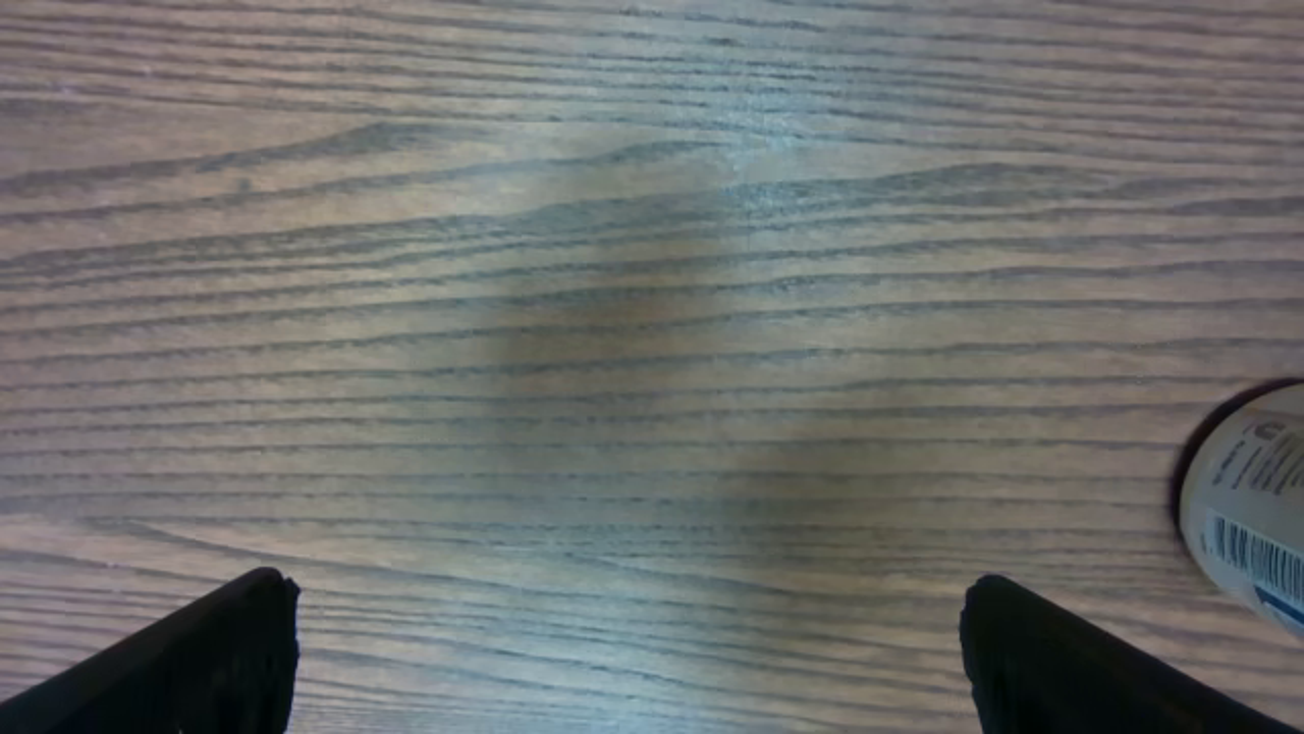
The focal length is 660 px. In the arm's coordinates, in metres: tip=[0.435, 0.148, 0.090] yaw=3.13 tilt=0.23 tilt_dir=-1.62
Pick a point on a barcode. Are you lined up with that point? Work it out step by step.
Barcode: pixel (1243, 549)
Where the gripper would land: (644, 421)
Offset right in the image ≈ 0.148 m
Offset up in the image ≈ -0.023 m
Image right, in the arm's axes = (cos(yaw), sin(yaw)) = (cos(3.13), sin(3.13)) = (-1.000, 0.012)
Image up, in the arm's axes = (-sin(yaw), cos(yaw)) = (-0.012, -1.000)
Move = offset right · image right + offset up · image up = 0.148 · (-1.000, 0.012) + (-0.023) · (-0.012, -1.000) = (-0.148, 0.025) m
Goal = tip + move = (0.435, 0.148) + (-0.148, 0.025) = (0.287, 0.173) m
Length of the move = √((-0.148)² + 0.025²) = 0.150 m
Lined up (within 0.02 m)? 0.150 ≥ 0.02, so no
